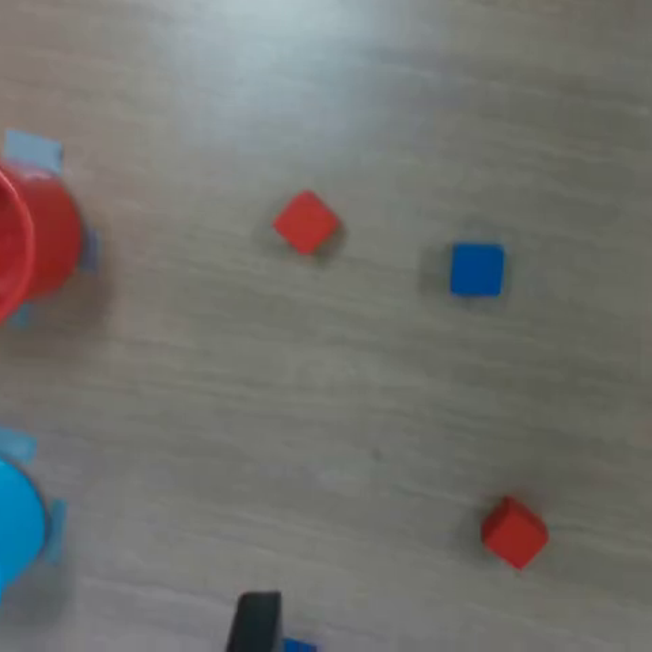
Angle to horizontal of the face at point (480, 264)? 1 degree.
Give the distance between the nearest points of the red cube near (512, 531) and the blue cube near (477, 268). 117 mm.
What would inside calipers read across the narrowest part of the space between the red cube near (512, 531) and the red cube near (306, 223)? 174 mm.
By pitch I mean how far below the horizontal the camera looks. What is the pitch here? 77 degrees.
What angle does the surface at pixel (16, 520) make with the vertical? 7 degrees.
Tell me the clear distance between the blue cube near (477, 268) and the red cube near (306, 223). 60 mm.
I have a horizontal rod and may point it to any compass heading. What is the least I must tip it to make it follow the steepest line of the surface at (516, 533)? 1 degree.
